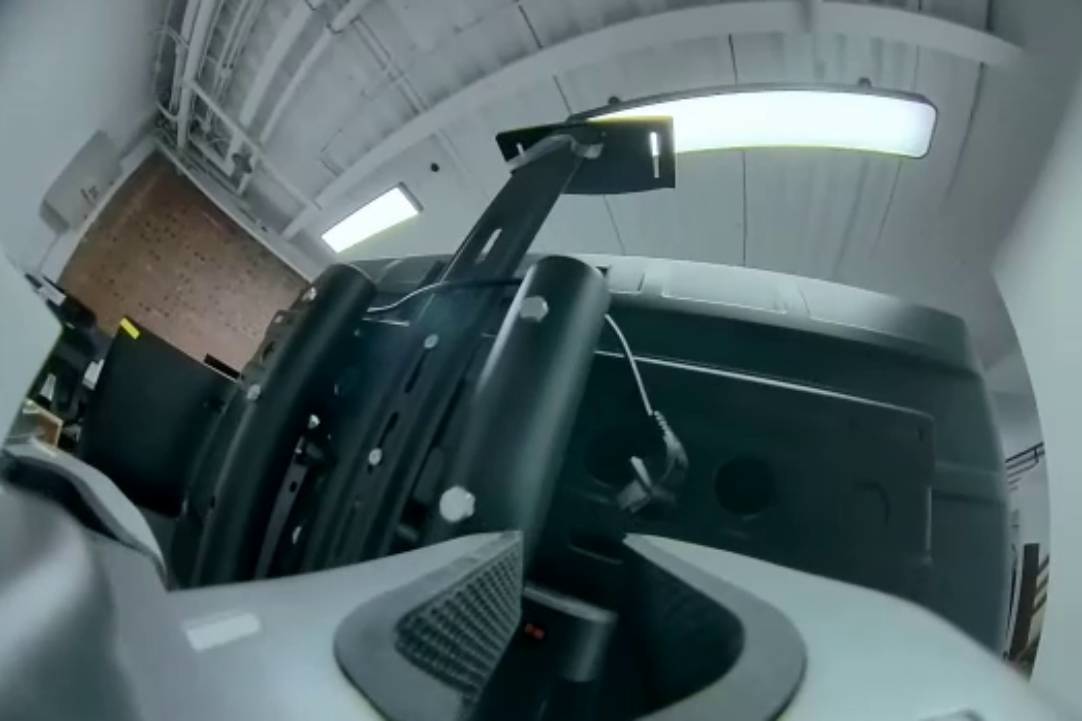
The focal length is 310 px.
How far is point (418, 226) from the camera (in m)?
2.09
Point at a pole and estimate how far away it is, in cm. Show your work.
Location: (527, 401)
Endpoints: (475, 392), (573, 425)
Span in the image = √((573 − 475)² + (425 − 392)²) = 103 px
Physical span ≈ 4.4 cm
Depth = focal length × physical span ÷ span in the image = 310 × 4.4 ÷ 103 = 13.2 cm
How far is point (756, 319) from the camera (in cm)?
28.0
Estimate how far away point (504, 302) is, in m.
0.23
